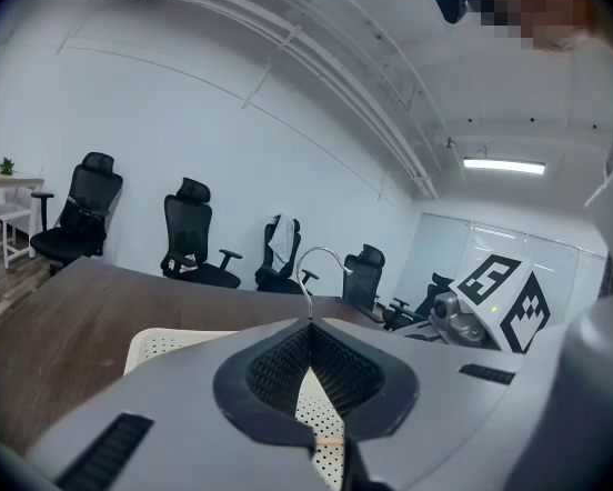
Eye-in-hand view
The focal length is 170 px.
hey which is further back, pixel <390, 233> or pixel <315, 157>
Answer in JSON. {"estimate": "pixel <390, 233>"}
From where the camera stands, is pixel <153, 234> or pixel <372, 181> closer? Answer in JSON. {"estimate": "pixel <153, 234>"}
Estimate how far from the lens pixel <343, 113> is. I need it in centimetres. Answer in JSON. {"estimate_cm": 204}
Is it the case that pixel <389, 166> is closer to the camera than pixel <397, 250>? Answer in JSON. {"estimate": true}
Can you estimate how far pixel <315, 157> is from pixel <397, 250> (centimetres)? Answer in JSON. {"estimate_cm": 264}
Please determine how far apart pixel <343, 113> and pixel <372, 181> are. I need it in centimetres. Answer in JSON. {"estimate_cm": 119}
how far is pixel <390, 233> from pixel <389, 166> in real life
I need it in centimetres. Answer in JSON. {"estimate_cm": 133}
